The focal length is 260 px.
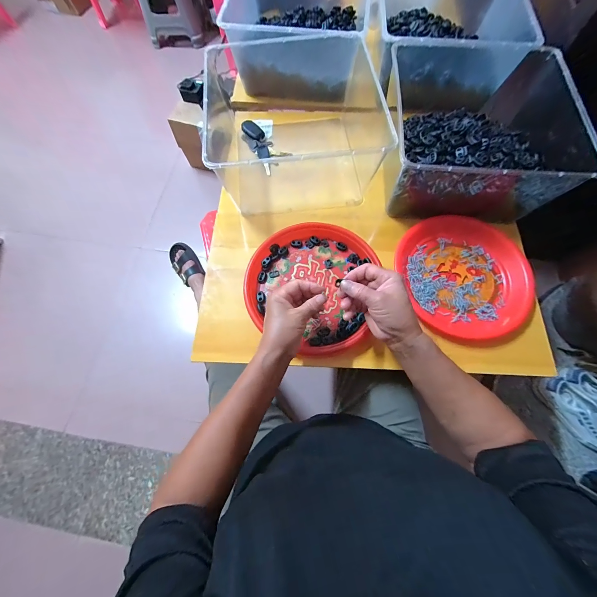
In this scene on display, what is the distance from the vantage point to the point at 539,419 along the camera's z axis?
80.3 centimetres

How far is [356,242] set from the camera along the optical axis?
472 mm

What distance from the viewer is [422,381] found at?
336mm

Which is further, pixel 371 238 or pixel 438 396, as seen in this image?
pixel 371 238

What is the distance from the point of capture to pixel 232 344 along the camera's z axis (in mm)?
454

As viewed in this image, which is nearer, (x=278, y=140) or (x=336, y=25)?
(x=278, y=140)

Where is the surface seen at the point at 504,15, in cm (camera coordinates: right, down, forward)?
(48.6, -66.7, 61.0)

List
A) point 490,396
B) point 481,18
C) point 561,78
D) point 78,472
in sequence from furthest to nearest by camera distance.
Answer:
point 78,472
point 481,18
point 561,78
point 490,396

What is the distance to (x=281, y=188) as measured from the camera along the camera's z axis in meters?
0.546

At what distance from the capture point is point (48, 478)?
819 mm

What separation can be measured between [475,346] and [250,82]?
74.7 centimetres

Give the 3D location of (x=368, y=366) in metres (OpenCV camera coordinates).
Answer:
(0.115, 0.112, 0.426)

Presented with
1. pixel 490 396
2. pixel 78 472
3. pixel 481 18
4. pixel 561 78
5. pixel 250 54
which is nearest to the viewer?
pixel 490 396

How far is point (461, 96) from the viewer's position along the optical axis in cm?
58.0

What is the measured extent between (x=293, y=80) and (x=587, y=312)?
3.331 ft

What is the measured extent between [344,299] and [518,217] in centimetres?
41.0

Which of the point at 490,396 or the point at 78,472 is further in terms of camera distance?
the point at 78,472

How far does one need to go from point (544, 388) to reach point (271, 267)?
0.895 m

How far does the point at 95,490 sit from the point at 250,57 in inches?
49.47

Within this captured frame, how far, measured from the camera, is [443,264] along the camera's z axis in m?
0.480

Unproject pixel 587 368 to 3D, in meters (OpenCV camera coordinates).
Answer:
(0.899, 0.219, 0.806)

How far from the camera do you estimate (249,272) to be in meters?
0.456

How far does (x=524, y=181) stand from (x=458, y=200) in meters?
0.126
